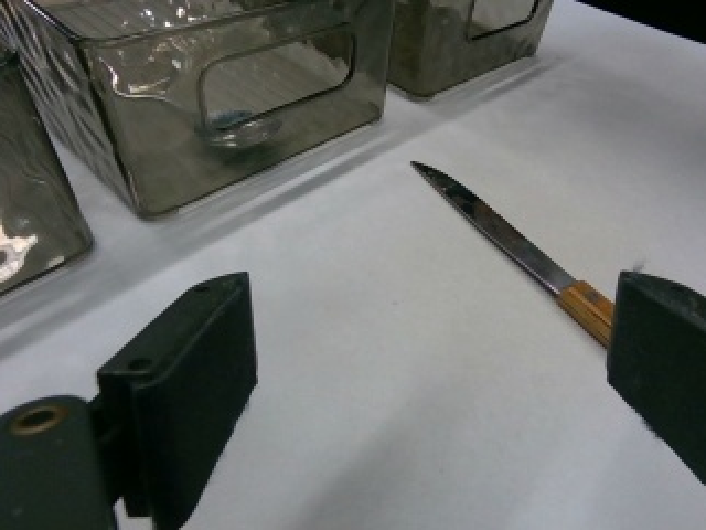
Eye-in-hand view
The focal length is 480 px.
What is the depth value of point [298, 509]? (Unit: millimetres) It's about 133mm away.
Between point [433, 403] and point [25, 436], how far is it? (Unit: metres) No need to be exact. Best guess: 0.12m.
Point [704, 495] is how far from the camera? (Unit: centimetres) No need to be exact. 14cm from the camera.
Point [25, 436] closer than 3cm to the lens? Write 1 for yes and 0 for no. 0
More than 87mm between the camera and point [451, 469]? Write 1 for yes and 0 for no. 1
